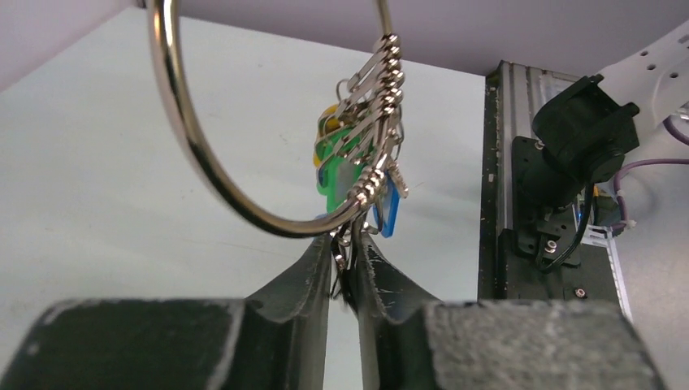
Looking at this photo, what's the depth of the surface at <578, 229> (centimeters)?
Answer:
roughly 37.5 centimetres
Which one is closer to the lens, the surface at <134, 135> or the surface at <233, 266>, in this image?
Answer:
the surface at <233, 266>
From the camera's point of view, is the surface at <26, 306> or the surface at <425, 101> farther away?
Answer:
the surface at <425, 101>
